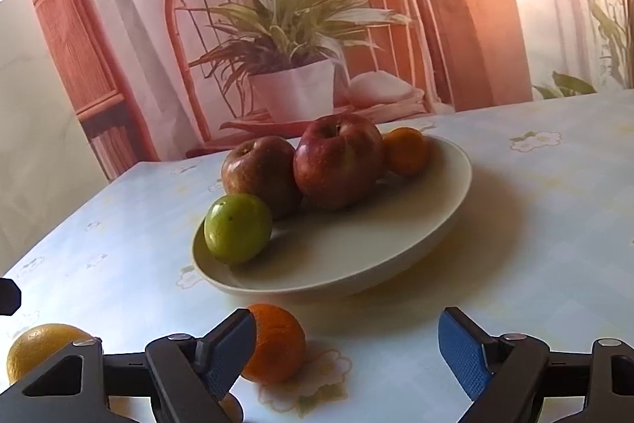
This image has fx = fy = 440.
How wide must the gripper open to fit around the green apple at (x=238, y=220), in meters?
0.045 meters
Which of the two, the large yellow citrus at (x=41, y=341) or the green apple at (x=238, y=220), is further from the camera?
The green apple
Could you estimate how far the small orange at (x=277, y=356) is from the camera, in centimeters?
18.3 centimeters
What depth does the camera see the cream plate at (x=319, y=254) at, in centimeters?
27.3 centimeters
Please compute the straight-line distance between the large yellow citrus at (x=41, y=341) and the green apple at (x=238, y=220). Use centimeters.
14.4 centimeters
